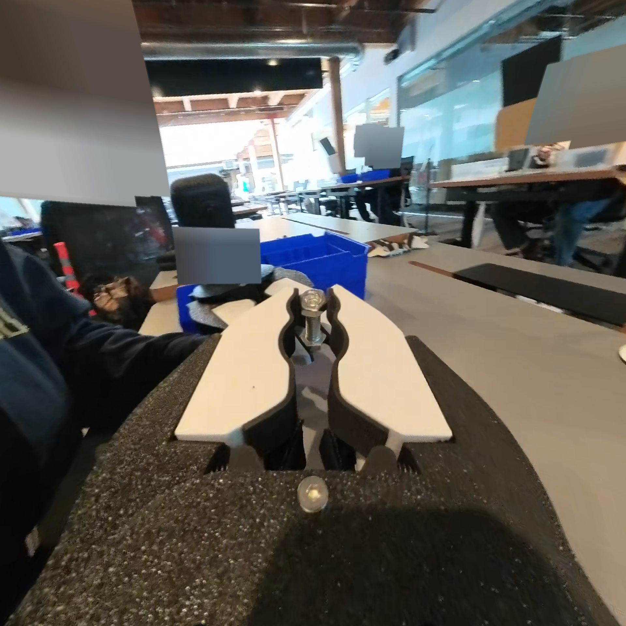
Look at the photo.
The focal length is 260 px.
**Question:** How far away from the viewer does the nut at pixel (313, 341) sit? Give it in cm. Round it.
**Answer:** 14

**Question:** camera to pixel (493, 40) distance pls
Give it in cm. Round it.
**Answer:** 353

**Question:** From this vantage point, how far off is pixel (425, 57)? Give it in cm. Round it.
**Answer:** 416

